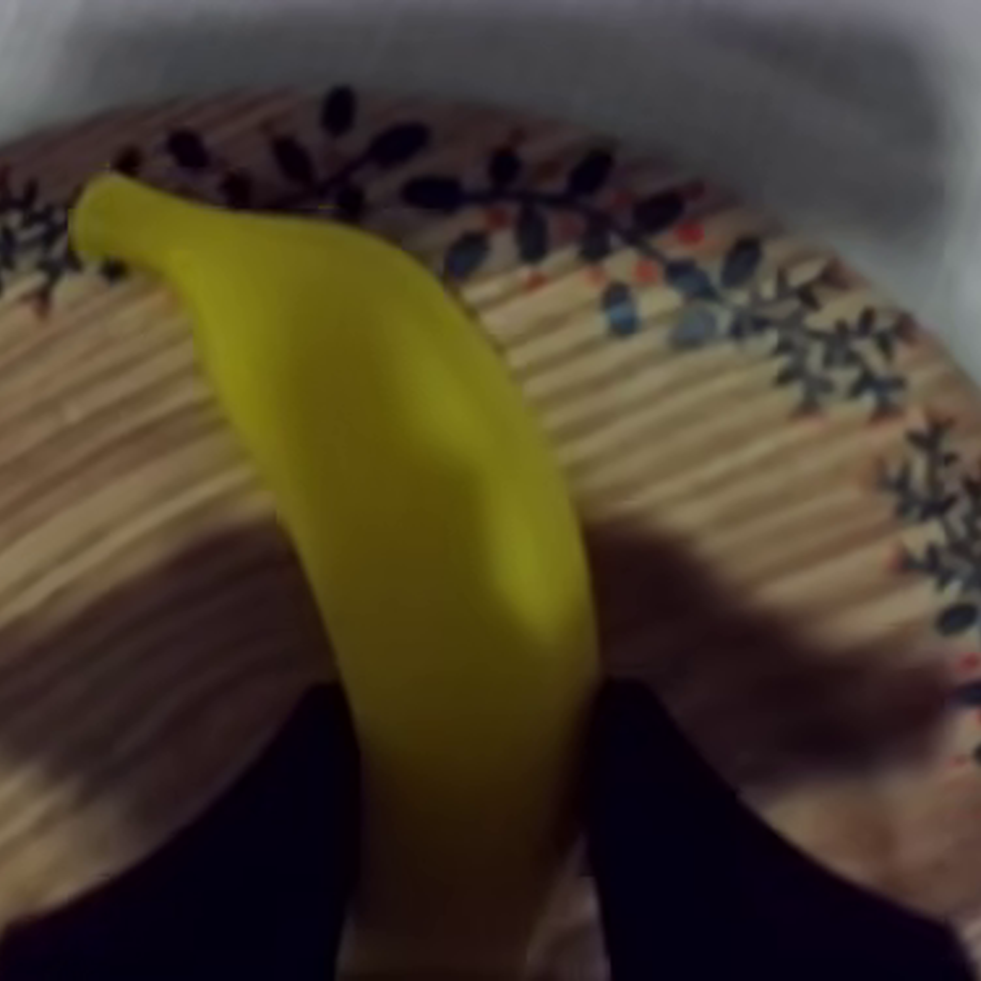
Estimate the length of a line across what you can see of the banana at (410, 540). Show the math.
True size ≈ 8.5 cm
Endpoints: (246, 215), (550, 818)
Size in pixels = √((550 − 246)² + (818 − 215)²) = 675 px
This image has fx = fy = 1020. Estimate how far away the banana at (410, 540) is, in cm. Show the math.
Depth = focal length × true size / size in pixels = 1020 × 8.5 / 675 = 12.8 cm
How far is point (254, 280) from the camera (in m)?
0.120
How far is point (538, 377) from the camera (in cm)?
14.1
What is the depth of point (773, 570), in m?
0.146
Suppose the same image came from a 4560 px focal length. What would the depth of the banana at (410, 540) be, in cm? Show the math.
Depth = focal length × true size / size in pixels = 4560 × 8.5 / 675 = 57.4 cm
